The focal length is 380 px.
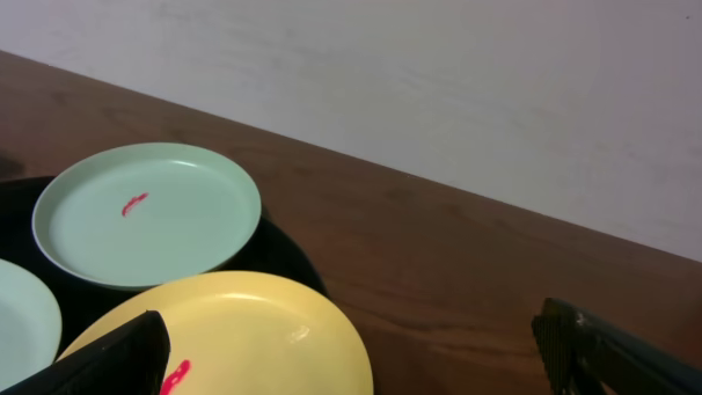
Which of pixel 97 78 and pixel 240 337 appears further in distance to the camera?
pixel 97 78

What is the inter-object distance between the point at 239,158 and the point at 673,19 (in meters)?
0.57

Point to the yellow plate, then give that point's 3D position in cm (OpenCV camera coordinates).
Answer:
[253,338], at (-6.9, 10.0, 26.2)

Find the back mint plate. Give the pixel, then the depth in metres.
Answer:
(148, 212), 0.342 metres

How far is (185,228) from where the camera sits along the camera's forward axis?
339mm

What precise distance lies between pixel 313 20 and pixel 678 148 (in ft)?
1.77

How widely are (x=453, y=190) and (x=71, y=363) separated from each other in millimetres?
582

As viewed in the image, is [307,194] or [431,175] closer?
[307,194]

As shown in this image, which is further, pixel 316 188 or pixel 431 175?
pixel 431 175

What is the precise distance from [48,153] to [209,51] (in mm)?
273

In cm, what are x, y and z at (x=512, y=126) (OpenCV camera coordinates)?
(23.5, -10.3, 55.1)

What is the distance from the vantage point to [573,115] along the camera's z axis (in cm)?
52.9

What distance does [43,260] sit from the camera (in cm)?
28.6

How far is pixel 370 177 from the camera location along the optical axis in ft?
1.86

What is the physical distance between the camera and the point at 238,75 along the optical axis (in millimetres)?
591

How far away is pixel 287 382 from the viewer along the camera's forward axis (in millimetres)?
243

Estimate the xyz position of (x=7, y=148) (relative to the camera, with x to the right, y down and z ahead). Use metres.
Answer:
(-0.381, -0.054, 0.404)

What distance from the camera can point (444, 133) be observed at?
57.2 centimetres

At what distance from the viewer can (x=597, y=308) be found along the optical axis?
0.43 metres
